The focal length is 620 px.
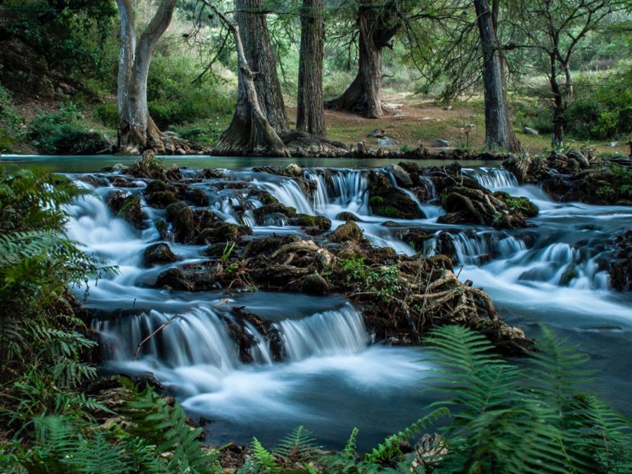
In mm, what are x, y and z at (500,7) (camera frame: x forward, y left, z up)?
(25459, -7540, 9417)

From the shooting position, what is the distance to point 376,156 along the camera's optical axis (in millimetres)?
19740

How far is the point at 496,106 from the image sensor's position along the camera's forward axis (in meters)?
20.8

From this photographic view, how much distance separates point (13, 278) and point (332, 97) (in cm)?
3626

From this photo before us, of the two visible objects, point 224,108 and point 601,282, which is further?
point 224,108

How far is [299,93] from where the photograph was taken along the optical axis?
76.3ft

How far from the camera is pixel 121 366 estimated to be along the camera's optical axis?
15.9 feet

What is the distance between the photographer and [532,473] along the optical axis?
1231 millimetres

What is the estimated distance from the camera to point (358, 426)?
14.2ft

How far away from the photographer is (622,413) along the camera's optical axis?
4.61 metres

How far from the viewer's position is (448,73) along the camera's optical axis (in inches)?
872

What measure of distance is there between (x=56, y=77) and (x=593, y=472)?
32768 millimetres

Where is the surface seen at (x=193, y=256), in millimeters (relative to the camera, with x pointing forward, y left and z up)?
(7559, 1491, -231)

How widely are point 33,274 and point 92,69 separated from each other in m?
30.9

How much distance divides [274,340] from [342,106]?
28.7m

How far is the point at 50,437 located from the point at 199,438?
141 cm

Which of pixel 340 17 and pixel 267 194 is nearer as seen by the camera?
pixel 267 194

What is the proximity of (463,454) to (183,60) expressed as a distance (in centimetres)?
3668

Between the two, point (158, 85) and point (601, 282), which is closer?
point (601, 282)

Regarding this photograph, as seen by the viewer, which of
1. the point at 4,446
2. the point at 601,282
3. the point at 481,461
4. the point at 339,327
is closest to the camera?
the point at 481,461

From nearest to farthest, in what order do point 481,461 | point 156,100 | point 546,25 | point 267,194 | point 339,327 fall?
point 481,461 → point 339,327 → point 267,194 → point 546,25 → point 156,100

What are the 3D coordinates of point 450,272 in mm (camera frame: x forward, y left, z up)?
(6648, -1434, -377)

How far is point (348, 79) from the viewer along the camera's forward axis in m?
40.6
